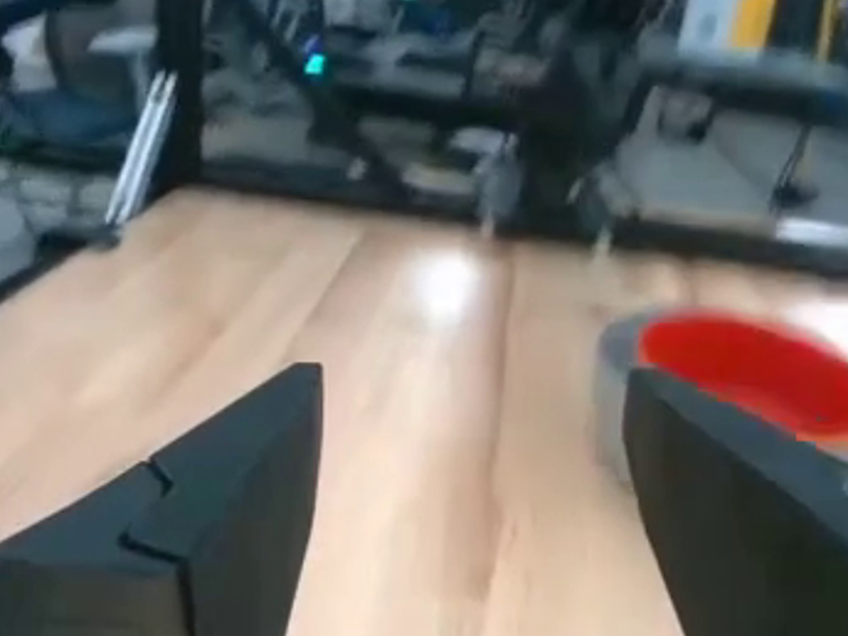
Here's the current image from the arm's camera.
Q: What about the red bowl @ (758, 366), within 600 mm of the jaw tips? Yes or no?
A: yes
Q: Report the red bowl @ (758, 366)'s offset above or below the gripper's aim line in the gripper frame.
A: down: 160 mm
